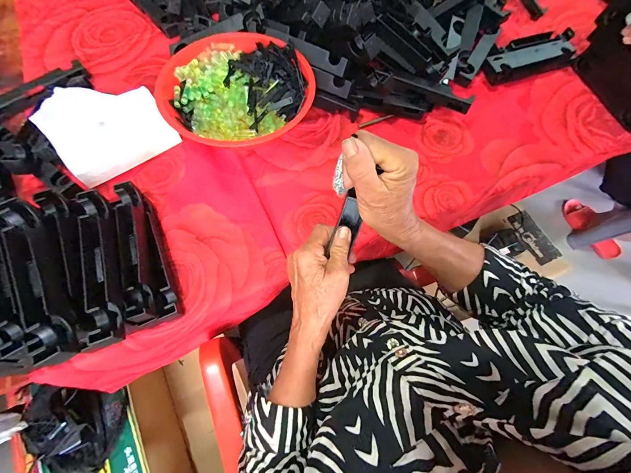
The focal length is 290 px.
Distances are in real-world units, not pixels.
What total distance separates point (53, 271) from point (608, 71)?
1.006 m

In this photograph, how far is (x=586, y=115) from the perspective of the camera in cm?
59.3

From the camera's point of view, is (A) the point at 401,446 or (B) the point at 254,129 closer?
(A) the point at 401,446

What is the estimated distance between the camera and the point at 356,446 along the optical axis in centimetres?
21.4

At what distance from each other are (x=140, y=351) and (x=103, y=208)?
20.2 cm

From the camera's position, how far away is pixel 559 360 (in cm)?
21.8

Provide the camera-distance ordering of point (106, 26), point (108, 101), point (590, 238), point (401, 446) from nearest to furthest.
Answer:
point (401, 446) < point (108, 101) < point (106, 26) < point (590, 238)

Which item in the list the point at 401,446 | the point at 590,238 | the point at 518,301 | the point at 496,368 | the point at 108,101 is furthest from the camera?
the point at 590,238

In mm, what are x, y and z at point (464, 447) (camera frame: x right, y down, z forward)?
(93, 132, 182)

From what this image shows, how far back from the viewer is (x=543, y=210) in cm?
109.4

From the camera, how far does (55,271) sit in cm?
32.1

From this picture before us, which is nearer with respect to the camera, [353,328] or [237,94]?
[353,328]

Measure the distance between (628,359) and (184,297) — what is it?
448mm

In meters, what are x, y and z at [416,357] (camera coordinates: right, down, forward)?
(0.095, 0.113, 0.273)

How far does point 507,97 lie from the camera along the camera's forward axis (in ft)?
1.985

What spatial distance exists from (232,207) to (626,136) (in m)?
0.768

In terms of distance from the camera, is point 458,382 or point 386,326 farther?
point 386,326

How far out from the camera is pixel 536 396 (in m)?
0.188

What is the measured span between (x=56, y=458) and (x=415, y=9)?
4.079 feet

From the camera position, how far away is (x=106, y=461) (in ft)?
2.304

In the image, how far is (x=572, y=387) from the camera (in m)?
0.197

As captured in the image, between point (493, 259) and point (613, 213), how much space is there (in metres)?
1.052

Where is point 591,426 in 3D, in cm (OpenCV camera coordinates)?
(15.6, 10.7, 16.4)
